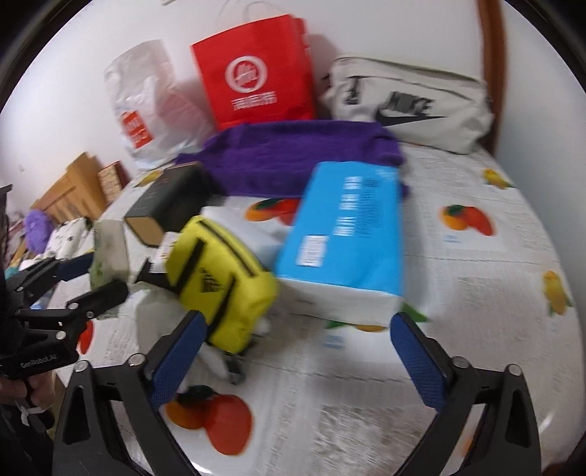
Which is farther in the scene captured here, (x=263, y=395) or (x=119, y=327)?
(x=119, y=327)

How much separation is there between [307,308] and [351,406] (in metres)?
0.08

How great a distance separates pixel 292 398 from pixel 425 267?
16.6 centimetres

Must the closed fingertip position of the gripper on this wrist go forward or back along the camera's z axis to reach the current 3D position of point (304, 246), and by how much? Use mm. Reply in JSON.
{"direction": "forward", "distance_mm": 30}

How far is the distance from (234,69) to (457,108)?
0.45 meters

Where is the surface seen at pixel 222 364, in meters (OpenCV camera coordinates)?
(-0.057, 0.088, 0.149)

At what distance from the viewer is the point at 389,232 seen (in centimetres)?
15.4

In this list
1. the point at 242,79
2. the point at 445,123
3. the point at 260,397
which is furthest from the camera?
the point at 242,79

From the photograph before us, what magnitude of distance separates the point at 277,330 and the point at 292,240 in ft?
0.25

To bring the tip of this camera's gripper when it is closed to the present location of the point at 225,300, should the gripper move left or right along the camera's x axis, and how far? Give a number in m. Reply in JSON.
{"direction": "left", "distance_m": 0.051}

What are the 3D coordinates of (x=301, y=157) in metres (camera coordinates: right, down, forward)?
(0.007, -0.154, 0.357)

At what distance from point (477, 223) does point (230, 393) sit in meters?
0.32

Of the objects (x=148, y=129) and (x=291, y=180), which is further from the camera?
(x=148, y=129)

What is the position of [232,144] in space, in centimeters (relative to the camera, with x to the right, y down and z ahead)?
(-14.0, -22.3, 43.0)

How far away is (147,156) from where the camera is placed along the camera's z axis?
1.461 feet

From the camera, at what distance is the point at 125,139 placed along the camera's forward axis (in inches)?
16.00

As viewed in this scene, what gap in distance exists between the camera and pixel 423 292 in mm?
178

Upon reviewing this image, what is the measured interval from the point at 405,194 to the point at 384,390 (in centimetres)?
23.0

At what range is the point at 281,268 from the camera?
15.3 cm

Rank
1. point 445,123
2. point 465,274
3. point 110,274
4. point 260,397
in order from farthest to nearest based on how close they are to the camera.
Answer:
point 445,123 > point 465,274 > point 260,397 > point 110,274

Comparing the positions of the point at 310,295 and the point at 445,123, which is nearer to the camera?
the point at 310,295

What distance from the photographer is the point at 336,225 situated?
165 millimetres

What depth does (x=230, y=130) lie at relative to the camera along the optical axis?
1.453 feet

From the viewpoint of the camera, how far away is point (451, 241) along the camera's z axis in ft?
0.68

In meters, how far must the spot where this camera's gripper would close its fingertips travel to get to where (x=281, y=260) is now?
0.04

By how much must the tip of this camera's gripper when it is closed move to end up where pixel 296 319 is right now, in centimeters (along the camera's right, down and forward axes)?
(-0.2, 2.2, 5.3)

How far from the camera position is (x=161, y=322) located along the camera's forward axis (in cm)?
17.1
